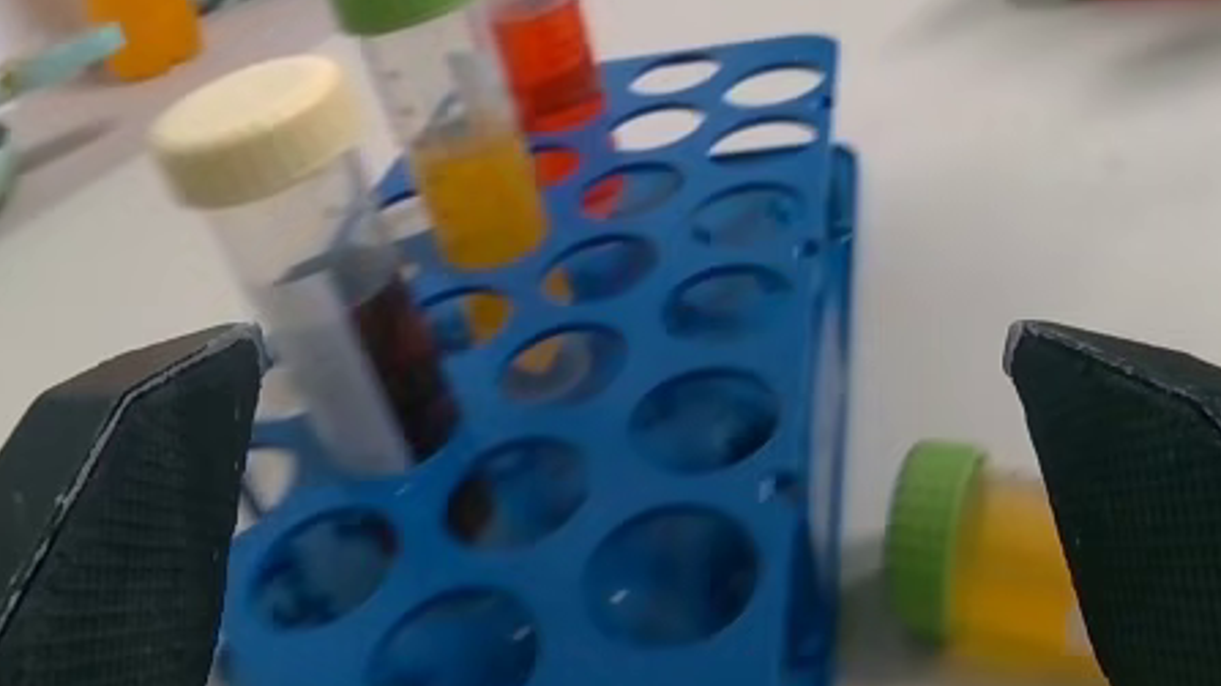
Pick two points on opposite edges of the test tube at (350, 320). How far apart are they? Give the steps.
True size ≈ 7.6 cm
Edge pixels: (229, 77), (419, 458)
Apparent size = √((419 - 229)² + (458 - 77)²) = 426 px
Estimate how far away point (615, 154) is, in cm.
29.0
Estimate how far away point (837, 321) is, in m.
0.269
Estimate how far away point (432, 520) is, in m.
0.187
